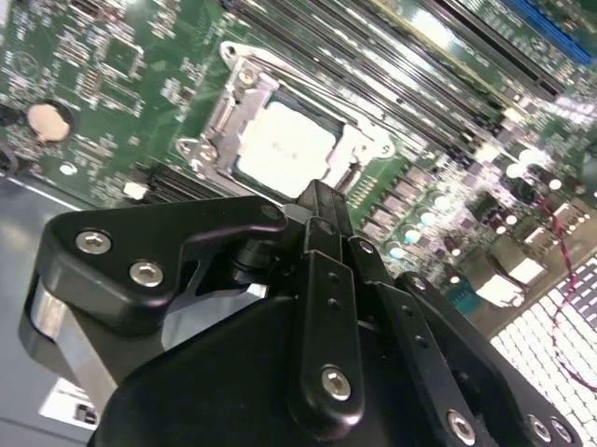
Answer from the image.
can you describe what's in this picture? a black mechanical gripper with several jointed fingers is held over a green computer motherboard with a processor in its socket, memory slots and a red wire off to the side.
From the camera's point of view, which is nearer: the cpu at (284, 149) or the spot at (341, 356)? The spot at (341, 356).
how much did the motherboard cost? can't tell from the photo
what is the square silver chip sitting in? a metal-framed socket on the green board
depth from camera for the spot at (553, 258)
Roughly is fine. Approx. 0.21 m.
